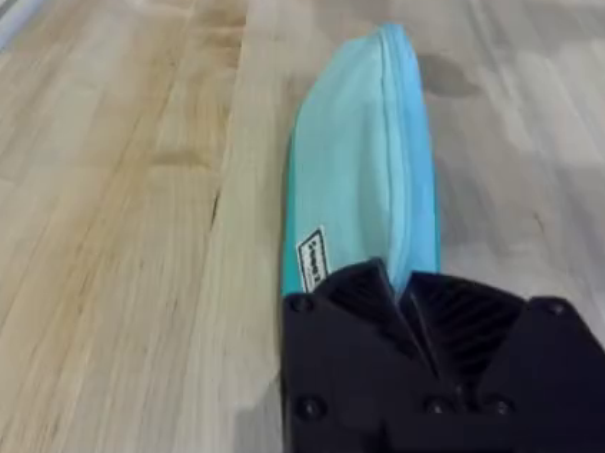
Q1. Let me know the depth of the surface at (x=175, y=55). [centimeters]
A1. about 41.5 cm

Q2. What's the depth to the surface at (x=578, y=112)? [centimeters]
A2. about 44.0 cm

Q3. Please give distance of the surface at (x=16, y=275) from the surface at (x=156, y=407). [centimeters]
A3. about 10.7 cm

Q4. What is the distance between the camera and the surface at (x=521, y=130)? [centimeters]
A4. about 41.2 cm

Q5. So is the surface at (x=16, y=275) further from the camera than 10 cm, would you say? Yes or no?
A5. yes

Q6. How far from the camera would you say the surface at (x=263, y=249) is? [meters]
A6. about 0.301 m

